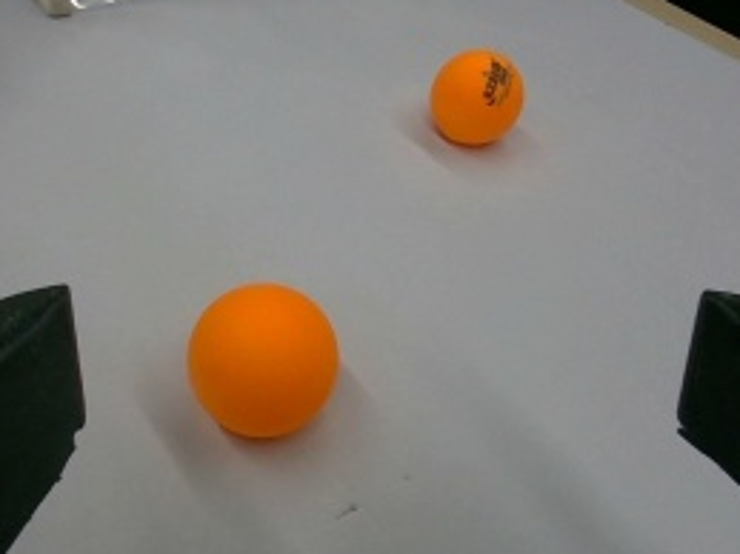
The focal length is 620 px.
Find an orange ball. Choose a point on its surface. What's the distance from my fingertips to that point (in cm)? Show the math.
Where the fingertips would meet: pixel (376, 306), depth ≈ 11.2 cm
Orange ball: pixel (264, 358), depth ≈ 14.8 cm
Ahead = object depth − fingertip depth = 14.8 − 11.2 = 3.6 cm
Right of the fingertips ≈ -2.4 cm
Down from the fingertips ≈ 1.4 cm
Distance = √(ahead² + right² + down²) = √(3.6² + (-2.4)² + 1.4²) = 4.5 cm
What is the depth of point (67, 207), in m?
0.217
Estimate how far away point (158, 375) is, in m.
0.179
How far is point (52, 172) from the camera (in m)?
0.227
